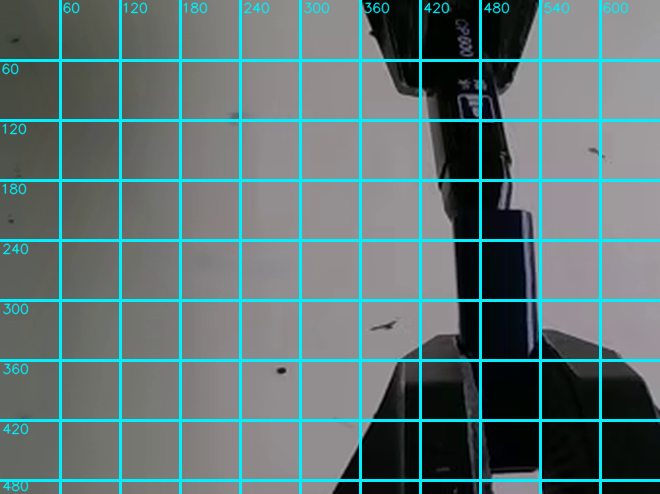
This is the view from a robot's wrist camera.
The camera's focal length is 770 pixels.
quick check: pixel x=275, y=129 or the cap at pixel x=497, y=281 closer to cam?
The cap at pixel x=497, y=281
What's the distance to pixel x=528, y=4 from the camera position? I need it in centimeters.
11.6 centimetres
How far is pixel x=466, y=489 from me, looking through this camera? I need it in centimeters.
6.3 centimetres
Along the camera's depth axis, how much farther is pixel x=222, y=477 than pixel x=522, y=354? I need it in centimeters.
6.4 centimetres
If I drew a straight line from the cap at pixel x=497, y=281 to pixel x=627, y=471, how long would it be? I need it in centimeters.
3.7 centimetres
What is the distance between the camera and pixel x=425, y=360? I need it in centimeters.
8.9 centimetres
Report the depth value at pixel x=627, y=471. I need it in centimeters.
6.4 centimetres
